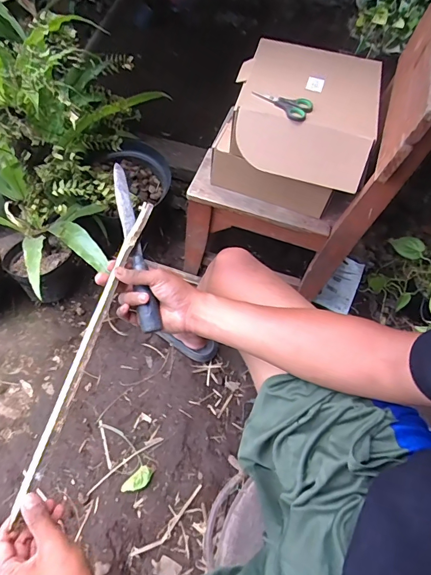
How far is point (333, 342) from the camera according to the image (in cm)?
46.1

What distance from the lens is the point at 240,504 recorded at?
55.1 centimetres

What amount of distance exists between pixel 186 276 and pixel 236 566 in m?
0.79

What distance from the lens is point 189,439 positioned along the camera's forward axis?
964 millimetres

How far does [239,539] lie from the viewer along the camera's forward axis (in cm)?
53.3

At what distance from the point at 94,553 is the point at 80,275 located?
0.67 metres

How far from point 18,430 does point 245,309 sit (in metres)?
0.70

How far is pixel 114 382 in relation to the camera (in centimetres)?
100.4

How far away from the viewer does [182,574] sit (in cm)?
83.9

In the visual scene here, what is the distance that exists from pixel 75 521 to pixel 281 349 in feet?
2.20

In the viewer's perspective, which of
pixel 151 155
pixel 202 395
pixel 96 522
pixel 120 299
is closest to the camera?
pixel 120 299

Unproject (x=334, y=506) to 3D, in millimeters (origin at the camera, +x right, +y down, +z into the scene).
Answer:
(134, 247, 454)

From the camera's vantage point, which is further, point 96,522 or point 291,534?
point 96,522

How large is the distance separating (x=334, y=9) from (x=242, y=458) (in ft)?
7.80

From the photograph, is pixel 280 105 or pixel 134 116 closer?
pixel 280 105

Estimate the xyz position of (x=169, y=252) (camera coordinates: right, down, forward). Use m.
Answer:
(-0.145, -0.111, 1.230)

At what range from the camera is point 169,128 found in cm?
156.9

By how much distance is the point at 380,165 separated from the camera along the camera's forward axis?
66.7 centimetres

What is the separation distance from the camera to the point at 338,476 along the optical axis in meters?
0.46

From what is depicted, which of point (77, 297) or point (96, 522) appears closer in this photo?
point (96, 522)

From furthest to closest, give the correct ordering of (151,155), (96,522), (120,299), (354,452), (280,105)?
(151,155) > (96,522) > (280,105) > (120,299) > (354,452)

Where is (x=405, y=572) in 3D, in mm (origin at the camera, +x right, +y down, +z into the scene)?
(140, 210, 300)

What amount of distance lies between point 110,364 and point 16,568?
67.1 centimetres
